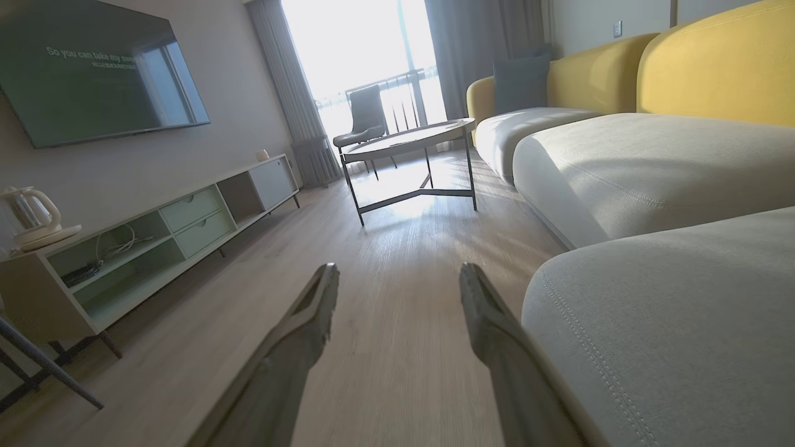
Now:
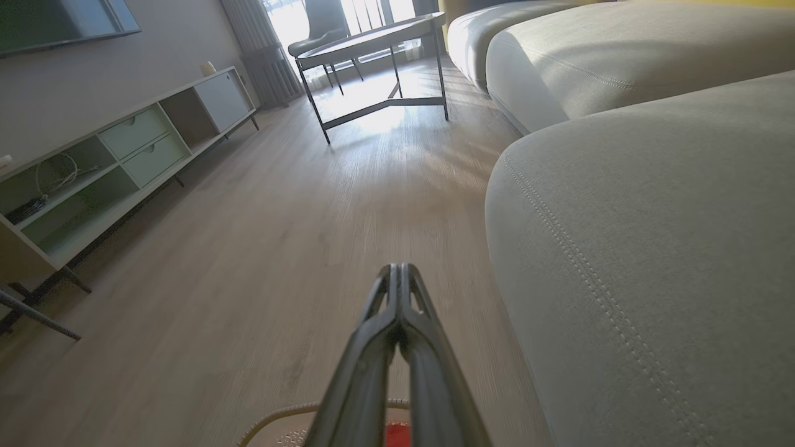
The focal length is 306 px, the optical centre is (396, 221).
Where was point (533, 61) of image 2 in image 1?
[560, 168]
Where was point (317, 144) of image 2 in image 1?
[352, 226]
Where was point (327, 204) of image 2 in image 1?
[358, 289]
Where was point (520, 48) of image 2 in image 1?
[547, 155]
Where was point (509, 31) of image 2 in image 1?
[535, 137]
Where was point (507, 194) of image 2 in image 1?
[547, 315]
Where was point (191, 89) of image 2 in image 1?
[246, 173]
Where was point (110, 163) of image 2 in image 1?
[165, 235]
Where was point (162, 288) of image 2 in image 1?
[189, 365]
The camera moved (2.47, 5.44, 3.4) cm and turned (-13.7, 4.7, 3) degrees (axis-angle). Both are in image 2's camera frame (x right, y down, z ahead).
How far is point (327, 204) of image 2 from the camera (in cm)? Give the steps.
In image 1: (358, 289)
Lens distortion: small
Corrected for the turn = (358, 289) rotated by (13.7, -4.7, -3) degrees = (335, 218)
Shift in y = 218 - 204 = 14 px
Pixels from centre = 218 - 221 = -3 px
Depth = (focal length × move down - pixels from centre × move ahead) / shift = (306 × 5.44 - (-3) × 3.4) / 14 = (1664.64 - (-10.2)) / 14 = 1674.84 / 14 = 119.6 cm
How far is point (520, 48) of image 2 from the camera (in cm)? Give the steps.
In image 1: (547, 155)
Lens distortion: small
Corrected for the turn = (547, 155) rotated by (13.7, -4.7, -3) degrees = (523, 69)
Shift in y = 69 - 48 = 21 px
Pixels from centre = 69 - 221 = -152 px
Depth = (focal length × move down - pixels from centre × move ahead) / shift = (306 × 5.44 - (-152) × 3.4) / 21 = (1664.64 - (-516.8)) / 21 = 2181.44 / 21 = 103.9 cm
